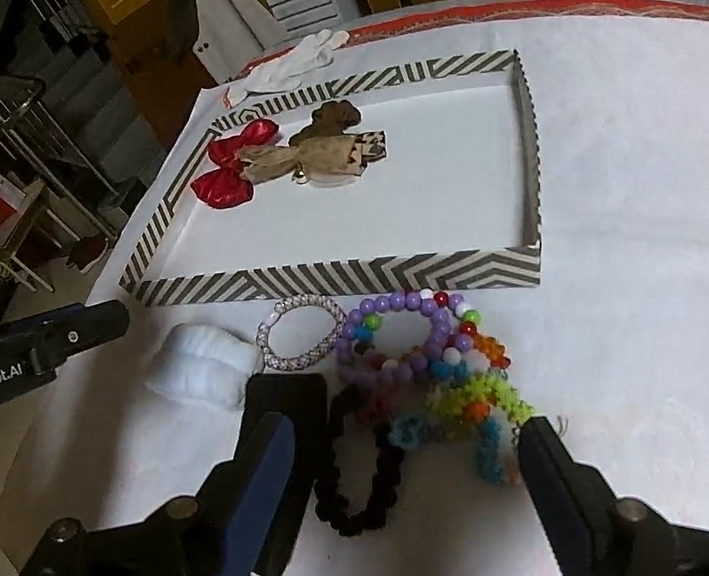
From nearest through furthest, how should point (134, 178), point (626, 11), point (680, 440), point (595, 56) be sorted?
point (680, 440)
point (595, 56)
point (626, 11)
point (134, 178)

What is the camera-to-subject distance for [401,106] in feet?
1.238

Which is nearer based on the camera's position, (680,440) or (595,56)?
(680,440)

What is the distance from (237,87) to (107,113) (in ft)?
7.878

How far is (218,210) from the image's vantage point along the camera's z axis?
1.303 ft

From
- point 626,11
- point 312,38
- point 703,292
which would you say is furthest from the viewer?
point 312,38

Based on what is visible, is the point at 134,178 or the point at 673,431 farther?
the point at 134,178

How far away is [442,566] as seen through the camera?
16.7 cm

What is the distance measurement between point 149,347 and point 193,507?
0.292m

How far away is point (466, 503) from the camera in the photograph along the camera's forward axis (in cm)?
18.0

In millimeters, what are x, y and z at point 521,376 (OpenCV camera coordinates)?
(84, 45, 204)

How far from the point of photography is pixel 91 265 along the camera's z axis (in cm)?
215.7

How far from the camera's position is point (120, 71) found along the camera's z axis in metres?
1.028

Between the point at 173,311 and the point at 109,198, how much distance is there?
2238 mm

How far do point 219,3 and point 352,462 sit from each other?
109.6 centimetres

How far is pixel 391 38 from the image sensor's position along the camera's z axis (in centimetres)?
49.8

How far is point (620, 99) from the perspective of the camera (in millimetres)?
291

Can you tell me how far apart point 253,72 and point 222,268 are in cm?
38.0

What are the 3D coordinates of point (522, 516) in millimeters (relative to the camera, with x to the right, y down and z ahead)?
(75, 104, 166)

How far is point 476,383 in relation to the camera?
0.193 metres

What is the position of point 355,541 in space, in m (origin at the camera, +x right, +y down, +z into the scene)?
(-0.002, 0.126, 0.189)

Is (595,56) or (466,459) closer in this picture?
(466,459)

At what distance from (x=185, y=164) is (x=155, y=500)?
319 millimetres
